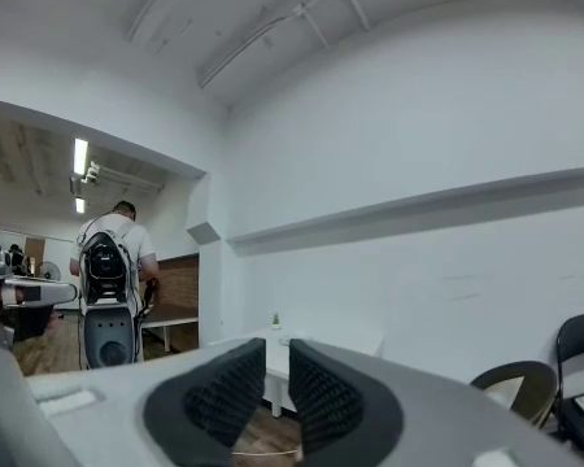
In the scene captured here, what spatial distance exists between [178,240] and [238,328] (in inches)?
62.03

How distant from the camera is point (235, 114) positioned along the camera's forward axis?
206.2 centimetres

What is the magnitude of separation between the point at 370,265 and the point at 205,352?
1198 millimetres

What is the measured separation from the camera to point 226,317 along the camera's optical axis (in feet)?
5.168

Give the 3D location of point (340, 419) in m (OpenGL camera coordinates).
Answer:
(0.021, -0.074, -0.059)

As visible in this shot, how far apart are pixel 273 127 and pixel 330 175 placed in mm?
811

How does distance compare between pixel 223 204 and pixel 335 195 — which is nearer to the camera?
pixel 335 195

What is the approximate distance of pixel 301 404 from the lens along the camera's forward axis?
84 millimetres

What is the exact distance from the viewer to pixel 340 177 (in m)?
1.184

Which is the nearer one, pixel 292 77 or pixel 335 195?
pixel 335 195

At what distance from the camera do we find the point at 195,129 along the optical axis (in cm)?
174.8

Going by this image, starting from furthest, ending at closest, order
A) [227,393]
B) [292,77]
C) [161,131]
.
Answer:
[292,77], [161,131], [227,393]

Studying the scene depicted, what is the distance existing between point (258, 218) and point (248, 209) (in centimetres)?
16.3

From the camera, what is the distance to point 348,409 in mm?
57

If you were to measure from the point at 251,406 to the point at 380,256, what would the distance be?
1.187m

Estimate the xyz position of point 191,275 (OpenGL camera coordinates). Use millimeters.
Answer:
(-1336, -557, -2361)

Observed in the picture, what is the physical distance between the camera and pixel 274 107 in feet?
5.506

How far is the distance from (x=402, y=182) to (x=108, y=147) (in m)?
2.198

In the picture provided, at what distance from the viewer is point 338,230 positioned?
1313 mm

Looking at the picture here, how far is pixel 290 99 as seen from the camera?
5.190 feet

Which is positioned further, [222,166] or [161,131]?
[222,166]

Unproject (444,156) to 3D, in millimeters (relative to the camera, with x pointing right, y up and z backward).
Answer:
(800, 408, -859)

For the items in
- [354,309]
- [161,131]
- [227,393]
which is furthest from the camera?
[161,131]
